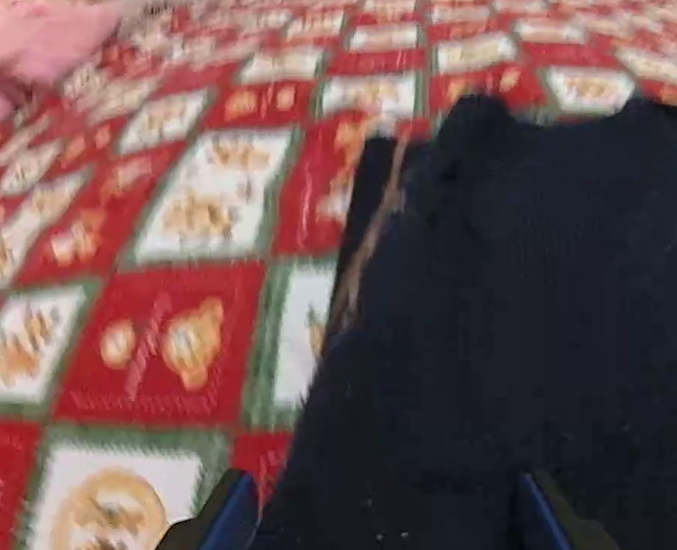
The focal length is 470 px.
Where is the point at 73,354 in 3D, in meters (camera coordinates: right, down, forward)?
(-0.136, 0.034, 0.208)

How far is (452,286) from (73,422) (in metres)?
0.171

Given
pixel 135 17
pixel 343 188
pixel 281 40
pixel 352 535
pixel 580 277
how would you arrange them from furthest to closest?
pixel 135 17, pixel 281 40, pixel 343 188, pixel 580 277, pixel 352 535

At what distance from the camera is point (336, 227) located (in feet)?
0.809

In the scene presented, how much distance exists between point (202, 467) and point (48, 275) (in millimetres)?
192

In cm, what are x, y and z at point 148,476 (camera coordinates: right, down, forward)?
(-7.5, 7.4, 15.6)

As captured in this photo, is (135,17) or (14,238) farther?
(135,17)

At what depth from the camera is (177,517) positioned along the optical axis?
14.3 centimetres

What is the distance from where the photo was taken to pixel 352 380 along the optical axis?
12.8 centimetres

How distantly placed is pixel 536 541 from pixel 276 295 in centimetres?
15.8

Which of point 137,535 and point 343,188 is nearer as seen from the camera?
point 137,535

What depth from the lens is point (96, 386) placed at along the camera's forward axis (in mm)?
191

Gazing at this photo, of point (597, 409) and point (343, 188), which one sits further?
point (343, 188)

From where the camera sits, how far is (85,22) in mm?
869

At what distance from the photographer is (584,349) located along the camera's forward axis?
0.429 ft

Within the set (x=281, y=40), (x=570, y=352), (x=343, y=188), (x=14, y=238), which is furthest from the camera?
(x=281, y=40)

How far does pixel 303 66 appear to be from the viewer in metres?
0.446

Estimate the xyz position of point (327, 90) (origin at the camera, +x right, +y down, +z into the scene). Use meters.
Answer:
(-0.013, -0.164, 0.391)

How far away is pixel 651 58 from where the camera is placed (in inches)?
15.11

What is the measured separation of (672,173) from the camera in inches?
7.56

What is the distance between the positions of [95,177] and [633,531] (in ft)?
1.383

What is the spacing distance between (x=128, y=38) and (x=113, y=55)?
177mm

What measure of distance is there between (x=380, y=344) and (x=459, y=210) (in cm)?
8.1
